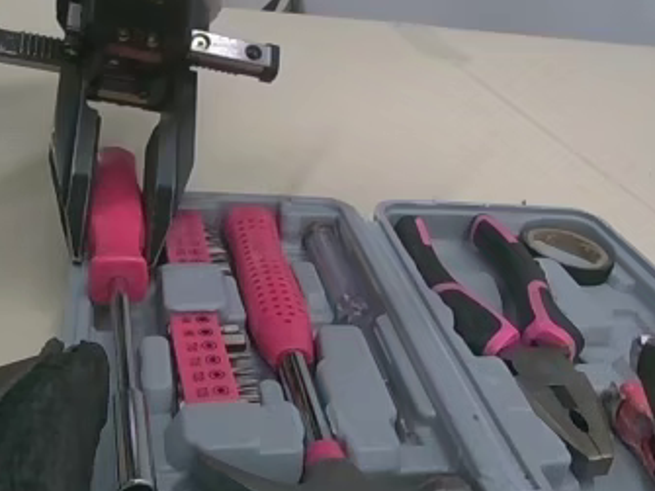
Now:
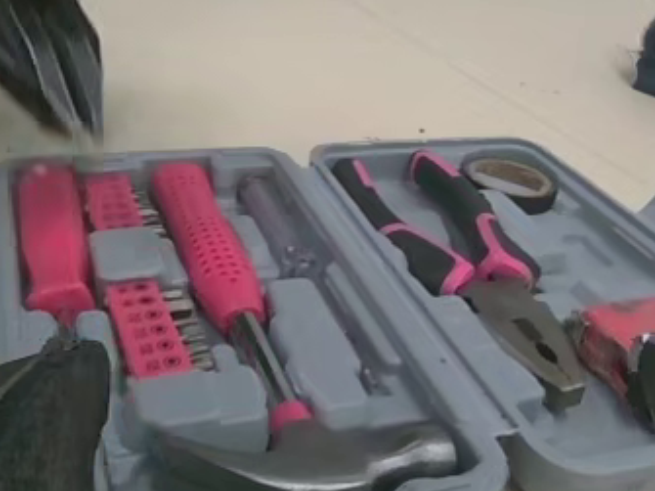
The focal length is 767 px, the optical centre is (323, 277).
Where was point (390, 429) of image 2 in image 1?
[416, 476]
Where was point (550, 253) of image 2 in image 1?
[597, 325]
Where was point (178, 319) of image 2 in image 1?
[232, 352]
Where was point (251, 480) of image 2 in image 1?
out of view
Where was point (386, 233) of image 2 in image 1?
[437, 291]
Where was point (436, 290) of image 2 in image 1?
[479, 350]
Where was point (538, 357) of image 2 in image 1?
[570, 424]
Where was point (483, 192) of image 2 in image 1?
[539, 260]
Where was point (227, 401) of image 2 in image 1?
[268, 433]
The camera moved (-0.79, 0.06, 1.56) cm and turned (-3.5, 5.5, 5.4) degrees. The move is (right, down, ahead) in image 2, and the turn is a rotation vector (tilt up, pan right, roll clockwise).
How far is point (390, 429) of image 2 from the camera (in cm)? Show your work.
Match in image 1: (416, 476)
Lens distortion: small
Corrected for the turn = (416, 476) rotated by (3.5, -5.5, -5.4) degrees = (357, 419)
Parallax in x = 357 - 390 = -33 px
Pixels from centre = 357 - 323 = 34 px
Depth = (focal length * move right - pixels from centre * move ahead) / parallax = (767 * (-0.79) - 34 * 1.56) / (-33) = (-605.93 - 53.04) / (-33) = -658.97 / (-33) = 20.0 cm
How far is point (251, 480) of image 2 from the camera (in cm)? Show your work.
Match in image 1: out of view, so can't triangulate
Depth by eye ~ 18.0 cm
